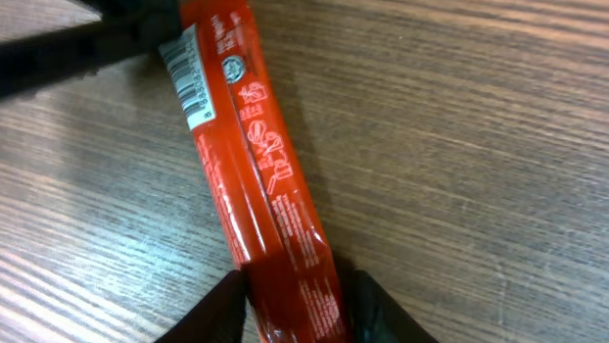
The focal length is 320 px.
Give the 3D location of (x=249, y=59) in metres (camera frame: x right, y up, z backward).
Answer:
(-0.016, 0.032, -0.091)

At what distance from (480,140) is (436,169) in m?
0.014

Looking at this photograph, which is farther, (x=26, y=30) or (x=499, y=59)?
(x=26, y=30)

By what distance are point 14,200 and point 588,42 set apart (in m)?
0.199

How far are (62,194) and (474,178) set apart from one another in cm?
14.3

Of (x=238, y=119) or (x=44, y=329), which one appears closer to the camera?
(x=238, y=119)

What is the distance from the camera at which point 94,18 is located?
0.111 meters

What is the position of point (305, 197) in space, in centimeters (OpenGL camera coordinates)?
(0.0, -0.7, -9.0)

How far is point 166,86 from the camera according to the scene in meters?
0.107

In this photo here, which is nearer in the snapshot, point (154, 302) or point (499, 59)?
point (499, 59)

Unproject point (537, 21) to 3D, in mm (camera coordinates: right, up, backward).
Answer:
(62, 40, -85)

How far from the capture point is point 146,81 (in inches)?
4.28

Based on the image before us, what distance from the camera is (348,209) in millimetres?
98

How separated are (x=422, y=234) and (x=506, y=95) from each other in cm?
4.5

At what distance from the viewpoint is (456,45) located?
8.9 centimetres

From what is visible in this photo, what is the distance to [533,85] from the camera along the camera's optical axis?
0.086 m

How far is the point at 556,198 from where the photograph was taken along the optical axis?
0.283 ft

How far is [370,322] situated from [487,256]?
0.137 ft

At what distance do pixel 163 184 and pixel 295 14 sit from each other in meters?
0.072

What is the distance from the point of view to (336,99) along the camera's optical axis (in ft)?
0.316

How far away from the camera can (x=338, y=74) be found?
9.6 centimetres
